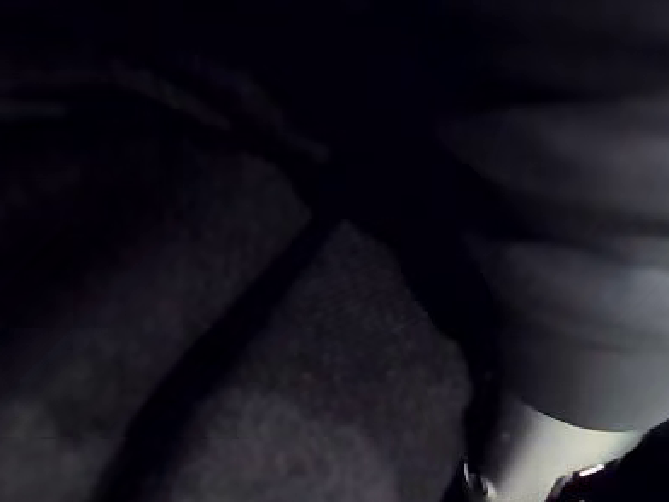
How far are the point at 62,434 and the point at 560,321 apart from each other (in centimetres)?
7.4

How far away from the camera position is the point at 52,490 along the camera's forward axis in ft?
0.260

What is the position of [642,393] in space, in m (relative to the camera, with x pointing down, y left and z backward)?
(0.018, -0.040, -0.061)

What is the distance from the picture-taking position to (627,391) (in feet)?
0.201

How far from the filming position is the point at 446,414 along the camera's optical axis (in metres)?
0.076

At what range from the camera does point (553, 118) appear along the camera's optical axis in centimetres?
5.1

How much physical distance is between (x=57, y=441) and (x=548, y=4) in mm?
86

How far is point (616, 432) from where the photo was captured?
66 mm

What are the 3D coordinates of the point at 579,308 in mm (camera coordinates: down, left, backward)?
(7, -29, -57)

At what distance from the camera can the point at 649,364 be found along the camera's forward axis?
2.31 inches

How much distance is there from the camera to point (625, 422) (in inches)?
2.48

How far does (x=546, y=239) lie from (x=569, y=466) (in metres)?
0.040

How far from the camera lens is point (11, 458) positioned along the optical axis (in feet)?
0.263

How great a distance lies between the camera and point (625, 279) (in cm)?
5.4

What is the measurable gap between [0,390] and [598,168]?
8.8 centimetres

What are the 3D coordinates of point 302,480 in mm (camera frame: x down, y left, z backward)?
(34, 5, -73)
